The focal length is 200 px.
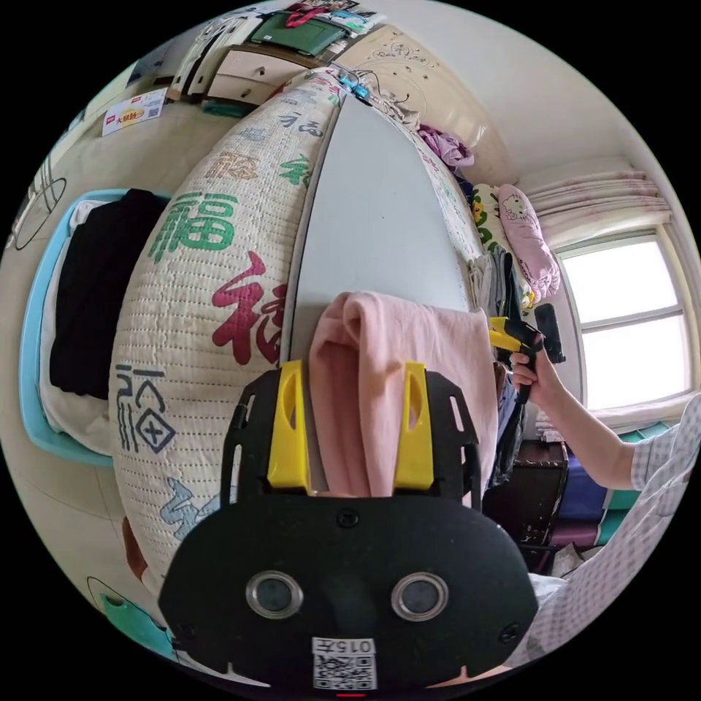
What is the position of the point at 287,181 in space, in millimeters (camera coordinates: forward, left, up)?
(198, 85, 229)

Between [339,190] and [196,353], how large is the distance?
27.9 centimetres

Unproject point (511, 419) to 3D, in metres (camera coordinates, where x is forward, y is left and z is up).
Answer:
(0.456, -0.441, -0.169)

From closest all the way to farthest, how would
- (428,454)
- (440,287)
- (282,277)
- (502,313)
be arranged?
(428,454), (282,277), (440,287), (502,313)

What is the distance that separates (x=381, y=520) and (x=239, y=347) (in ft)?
0.50

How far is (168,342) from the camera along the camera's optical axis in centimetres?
11.4

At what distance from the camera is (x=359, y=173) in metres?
0.28

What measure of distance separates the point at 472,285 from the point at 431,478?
2.129 ft

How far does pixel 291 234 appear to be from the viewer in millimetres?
195

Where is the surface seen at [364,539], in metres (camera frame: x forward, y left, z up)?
(0.041, -0.003, -0.046)

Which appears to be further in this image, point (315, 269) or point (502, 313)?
point (502, 313)

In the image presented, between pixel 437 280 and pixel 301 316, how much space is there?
0.31 meters

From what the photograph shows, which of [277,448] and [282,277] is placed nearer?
[277,448]

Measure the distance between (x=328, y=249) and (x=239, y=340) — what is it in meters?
0.14

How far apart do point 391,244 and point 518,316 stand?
510 millimetres

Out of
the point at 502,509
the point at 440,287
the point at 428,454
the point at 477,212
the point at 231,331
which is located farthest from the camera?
the point at 477,212

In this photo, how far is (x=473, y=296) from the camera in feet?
1.77

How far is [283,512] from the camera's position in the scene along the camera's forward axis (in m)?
0.05

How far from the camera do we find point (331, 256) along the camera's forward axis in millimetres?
208

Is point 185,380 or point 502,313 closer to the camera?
point 185,380

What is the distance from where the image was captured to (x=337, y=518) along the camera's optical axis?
0.05m

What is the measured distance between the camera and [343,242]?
0.733ft

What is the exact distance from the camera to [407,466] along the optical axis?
2.58 inches
